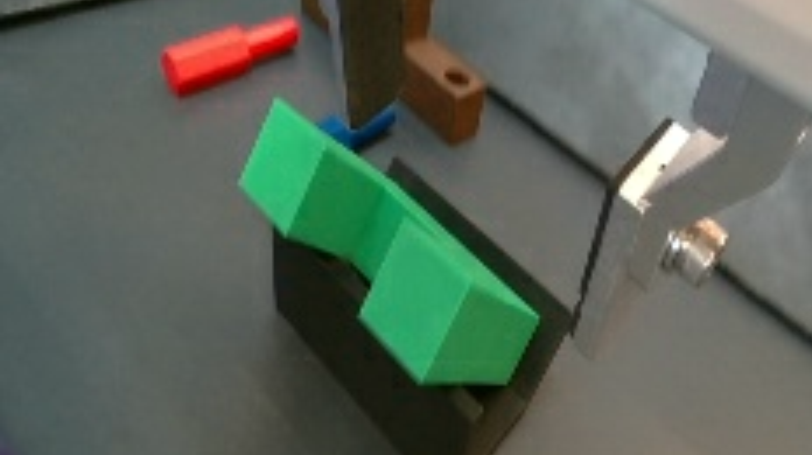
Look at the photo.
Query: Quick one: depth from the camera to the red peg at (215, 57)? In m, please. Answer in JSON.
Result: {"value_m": 0.373}
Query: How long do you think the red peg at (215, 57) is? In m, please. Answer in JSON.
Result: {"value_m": 0.103}
